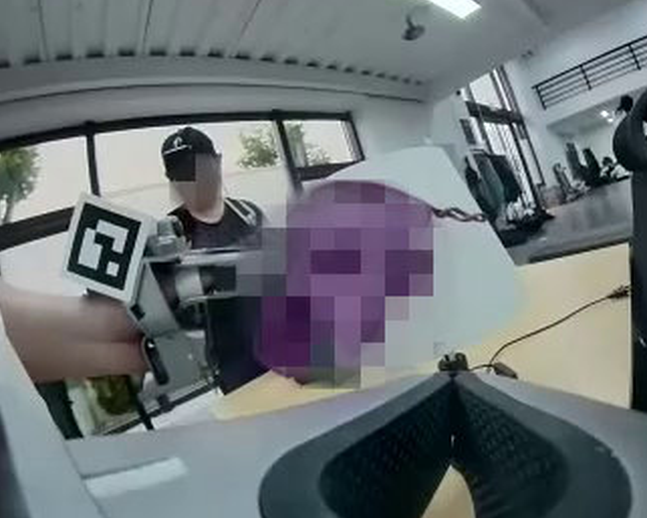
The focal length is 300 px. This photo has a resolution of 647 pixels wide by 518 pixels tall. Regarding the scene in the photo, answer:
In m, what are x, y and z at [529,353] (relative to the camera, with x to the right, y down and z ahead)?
(0.351, 0.185, 0.453)

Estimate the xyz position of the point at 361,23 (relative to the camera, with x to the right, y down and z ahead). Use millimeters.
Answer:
(177, -2102, 2333)

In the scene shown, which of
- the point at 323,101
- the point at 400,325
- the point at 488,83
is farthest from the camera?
the point at 488,83

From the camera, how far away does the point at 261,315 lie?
0.285 m

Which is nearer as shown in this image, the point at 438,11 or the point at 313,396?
the point at 313,396

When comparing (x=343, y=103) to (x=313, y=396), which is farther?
(x=343, y=103)

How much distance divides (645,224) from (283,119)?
10.842 feet

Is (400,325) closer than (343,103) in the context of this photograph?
Yes

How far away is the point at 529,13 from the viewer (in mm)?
1899

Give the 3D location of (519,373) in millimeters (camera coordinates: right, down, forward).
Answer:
(303, 204, 420)

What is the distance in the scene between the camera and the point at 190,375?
2.555 metres

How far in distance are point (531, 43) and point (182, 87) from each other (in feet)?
11.827

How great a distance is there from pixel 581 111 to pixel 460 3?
3.681 meters

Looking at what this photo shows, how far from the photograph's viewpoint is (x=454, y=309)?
21.9 centimetres

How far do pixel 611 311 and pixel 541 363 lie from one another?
19.5cm

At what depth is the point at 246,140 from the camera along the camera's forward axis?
9.995 ft

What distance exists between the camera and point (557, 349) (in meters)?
0.413

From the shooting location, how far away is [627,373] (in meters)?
0.261

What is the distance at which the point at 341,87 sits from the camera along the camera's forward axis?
308.2cm

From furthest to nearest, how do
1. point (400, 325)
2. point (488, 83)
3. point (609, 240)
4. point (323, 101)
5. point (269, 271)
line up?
point (488, 83) > point (323, 101) > point (609, 240) > point (269, 271) > point (400, 325)

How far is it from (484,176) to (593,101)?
258.7 centimetres

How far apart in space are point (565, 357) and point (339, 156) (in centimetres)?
339.9

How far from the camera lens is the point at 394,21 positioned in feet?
7.644
